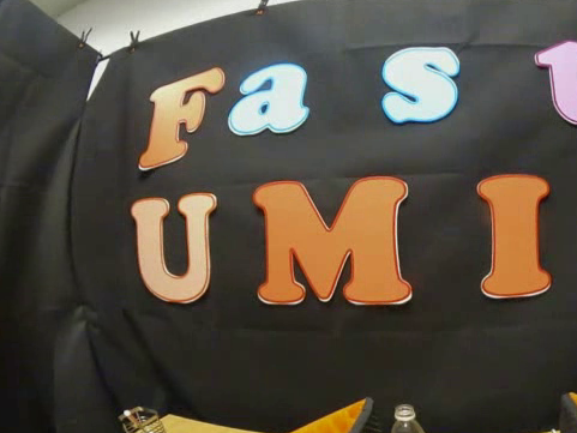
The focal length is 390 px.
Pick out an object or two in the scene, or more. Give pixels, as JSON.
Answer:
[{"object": "glass jar", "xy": [144, 431]}]

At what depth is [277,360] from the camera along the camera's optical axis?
0.906 metres

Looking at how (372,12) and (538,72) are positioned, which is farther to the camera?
(372,12)

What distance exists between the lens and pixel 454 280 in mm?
794

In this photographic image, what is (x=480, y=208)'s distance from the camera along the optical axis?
0.803m

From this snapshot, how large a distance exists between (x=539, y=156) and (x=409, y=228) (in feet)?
1.269

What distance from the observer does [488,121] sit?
2.757ft

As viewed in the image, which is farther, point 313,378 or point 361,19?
point 361,19

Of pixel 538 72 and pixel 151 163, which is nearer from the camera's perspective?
pixel 538 72

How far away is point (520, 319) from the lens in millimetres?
721

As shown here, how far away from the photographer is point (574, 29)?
815 millimetres

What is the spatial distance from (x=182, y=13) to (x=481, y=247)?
5.096 feet

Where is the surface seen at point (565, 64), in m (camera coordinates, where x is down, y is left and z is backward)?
(-0.519, -0.717, -0.797)

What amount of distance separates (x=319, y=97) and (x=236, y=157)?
0.291m

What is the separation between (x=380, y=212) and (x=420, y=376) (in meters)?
0.445

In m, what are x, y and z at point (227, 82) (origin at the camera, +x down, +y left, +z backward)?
(-0.469, 0.233, -1.172)

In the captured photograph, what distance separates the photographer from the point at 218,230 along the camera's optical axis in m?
1.031

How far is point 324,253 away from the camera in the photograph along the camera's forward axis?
0.905 m
